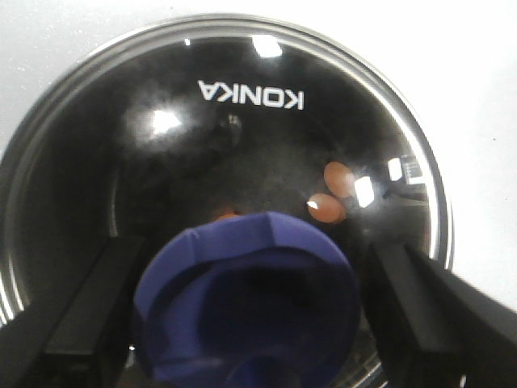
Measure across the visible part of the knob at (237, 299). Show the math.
Actual span: about 5.2 cm
Edges: (134, 299), (359, 299)
Apparent span = 359 - 134 = 225 px
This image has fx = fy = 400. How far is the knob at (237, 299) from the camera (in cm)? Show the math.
Distance from the camera = focal length * actual span / apparent span = 400 * 5.2 / 225 = 9.2 cm
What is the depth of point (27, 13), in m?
0.218
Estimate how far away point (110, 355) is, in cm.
7.7
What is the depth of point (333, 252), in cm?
9.5
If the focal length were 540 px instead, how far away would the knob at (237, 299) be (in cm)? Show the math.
Distance from the camera = focal length * actual span / apparent span = 540 * 5.2 / 225 = 12.5 cm
